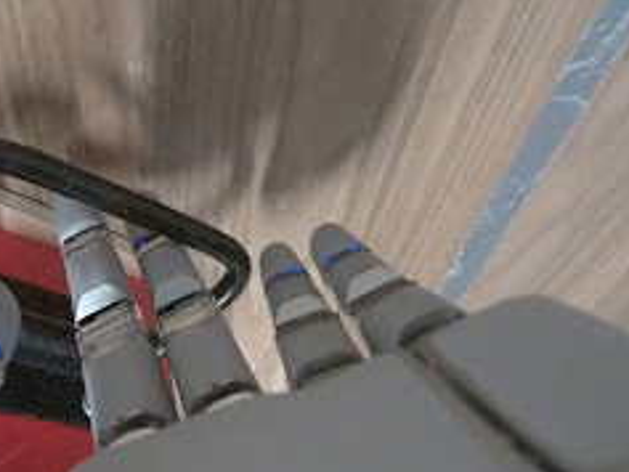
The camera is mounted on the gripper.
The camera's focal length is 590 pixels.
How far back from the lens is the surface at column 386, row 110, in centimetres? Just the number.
22.6
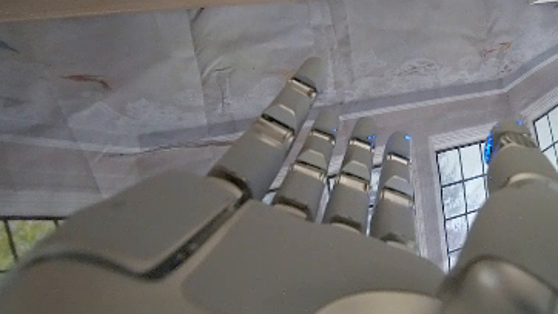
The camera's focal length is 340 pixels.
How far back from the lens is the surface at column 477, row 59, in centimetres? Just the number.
67.5
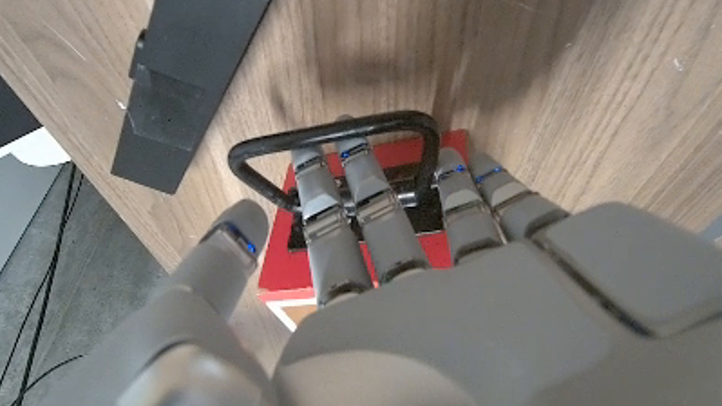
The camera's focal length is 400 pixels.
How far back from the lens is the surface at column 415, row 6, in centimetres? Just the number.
17.7
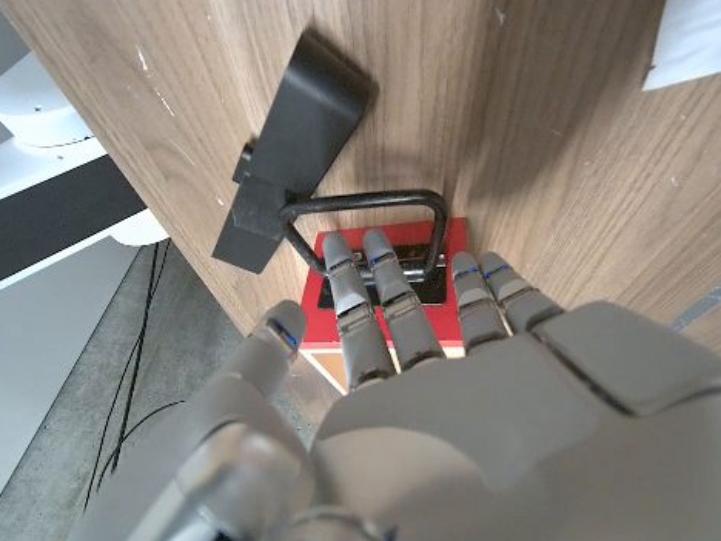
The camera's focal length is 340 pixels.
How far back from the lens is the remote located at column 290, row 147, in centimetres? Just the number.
18.1
